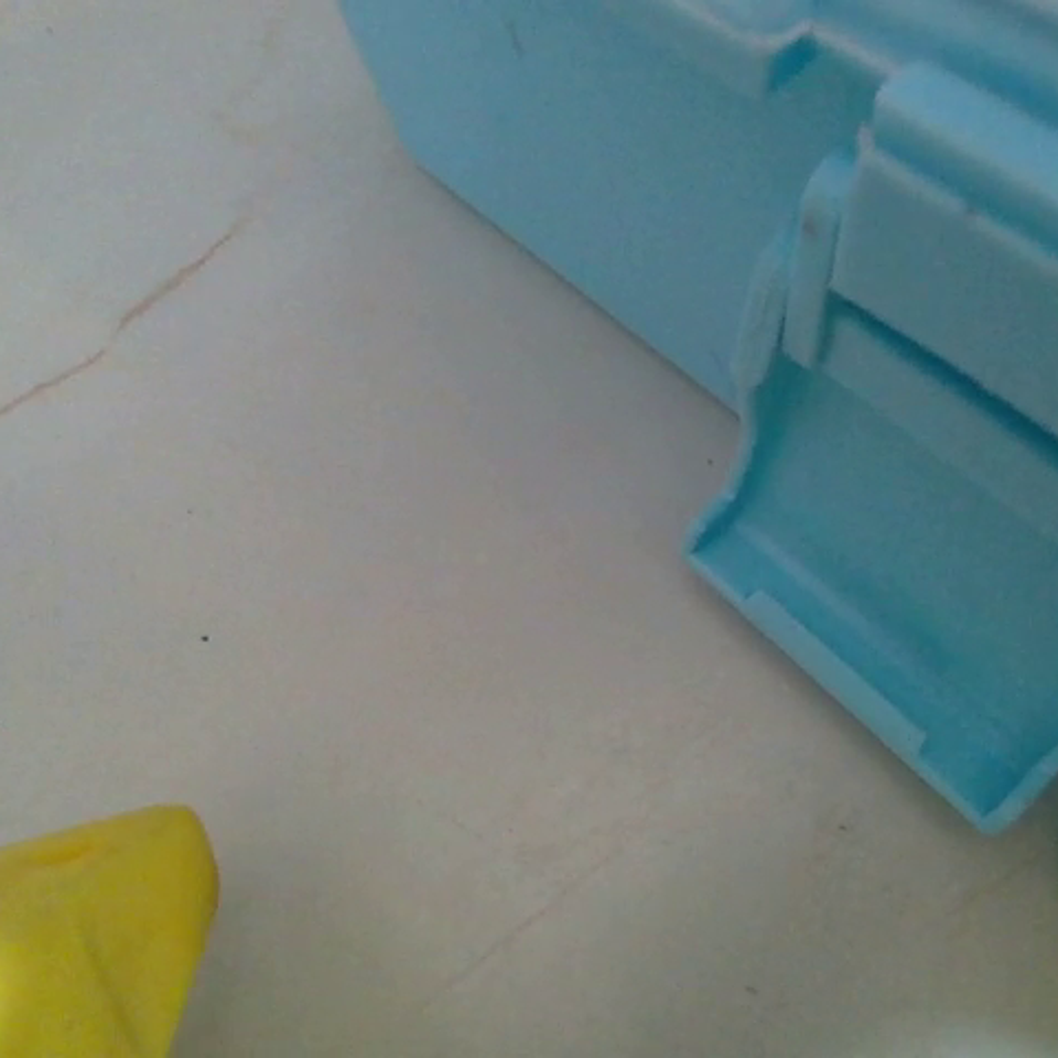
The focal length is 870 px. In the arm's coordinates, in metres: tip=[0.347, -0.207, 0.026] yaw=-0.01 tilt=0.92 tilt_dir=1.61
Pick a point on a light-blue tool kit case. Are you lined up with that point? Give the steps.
Light-blue tool kit case: at (992, 254)
Where the gripper would land if lowered straight down: (649, 858)
Offset right in the picture: about 0.027 m
Offset up in the picture: about 0.029 m
Picture right, in the arm's axes = (cos(yaw), sin(yaw)) = (cos(-0.01), sin(-0.01)) = (1.000, -0.010)
Picture up, in the arm's axes = (-sin(yaw), cos(yaw)) = (0.010, 1.000)
Move = offset right * picture right + offset up * picture up = 0.027 * (1.000, -0.010) + 0.029 * (0.010, 1.000) = (0.027, 0.029) m
New position = tip + move = (0.347, -0.207) + (0.027, 0.029) = (0.374, -0.178) m
Length of the move = sqrt(0.027^2 + 0.029^2) = 0.040 m
Lined up (within 0.02 m)? 0.040 >= 0.02, so no
